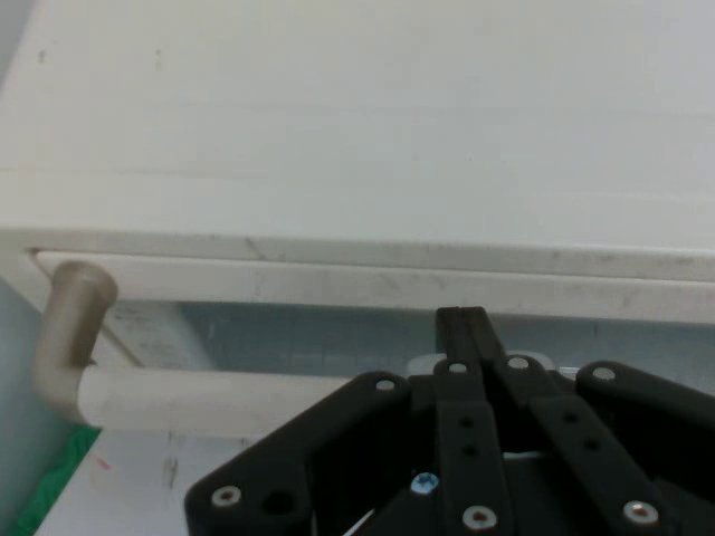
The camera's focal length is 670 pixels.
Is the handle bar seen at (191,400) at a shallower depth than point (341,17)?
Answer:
Yes
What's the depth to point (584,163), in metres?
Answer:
0.228 m
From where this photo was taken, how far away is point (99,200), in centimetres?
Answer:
22.3 cm
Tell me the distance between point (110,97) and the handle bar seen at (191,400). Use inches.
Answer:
4.4 in
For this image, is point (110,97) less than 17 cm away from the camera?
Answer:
No
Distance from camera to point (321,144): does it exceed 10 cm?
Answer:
Yes
